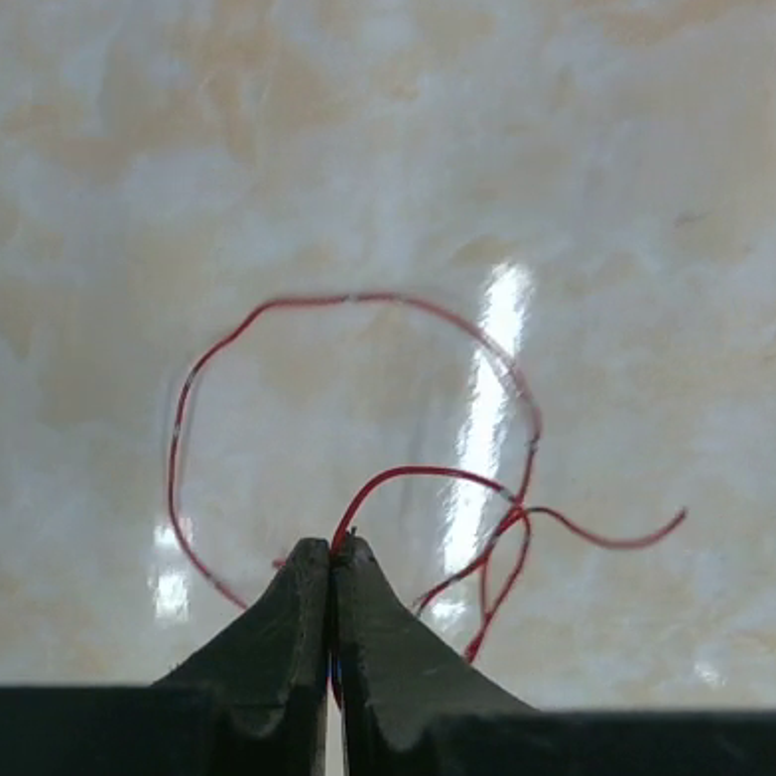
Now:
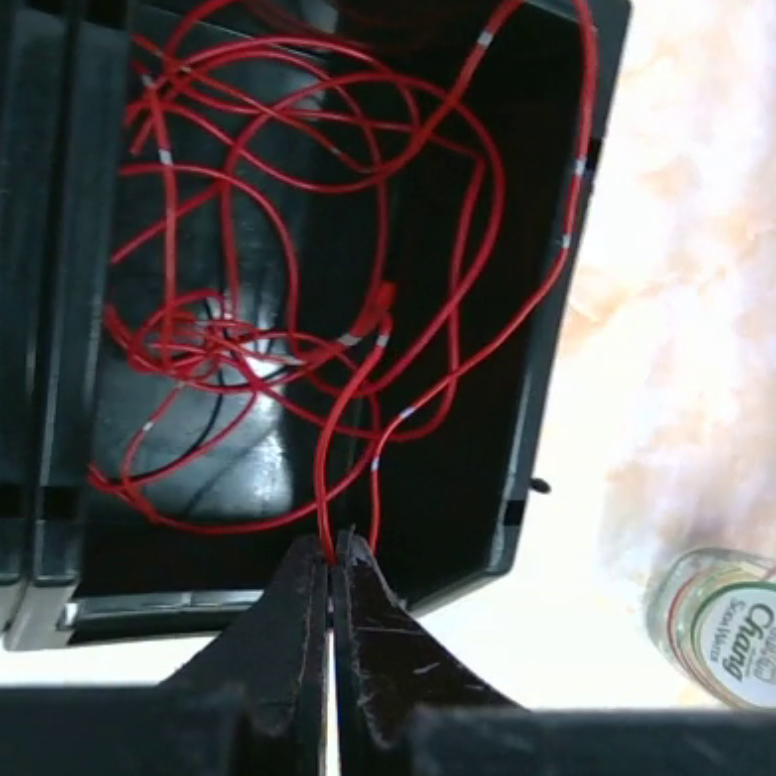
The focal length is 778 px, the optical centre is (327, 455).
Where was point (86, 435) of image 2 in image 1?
moved
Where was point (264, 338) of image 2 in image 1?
out of view
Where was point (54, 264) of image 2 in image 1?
moved
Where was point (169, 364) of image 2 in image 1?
out of view
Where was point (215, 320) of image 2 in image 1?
out of view
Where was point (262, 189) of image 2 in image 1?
out of view
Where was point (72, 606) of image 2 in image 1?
out of view
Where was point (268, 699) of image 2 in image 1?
on the gripper
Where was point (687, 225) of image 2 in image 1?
out of view
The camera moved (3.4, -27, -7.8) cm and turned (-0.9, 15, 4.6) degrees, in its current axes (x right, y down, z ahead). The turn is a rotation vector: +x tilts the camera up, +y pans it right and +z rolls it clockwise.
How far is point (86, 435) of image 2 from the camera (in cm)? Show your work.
Match in image 1: it moved, so can't triangulate
Estimated depth ≈ 14.7 cm
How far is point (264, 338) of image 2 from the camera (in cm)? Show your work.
Match in image 1: out of view, so can't triangulate
Estimated depth ≈ 23.6 cm
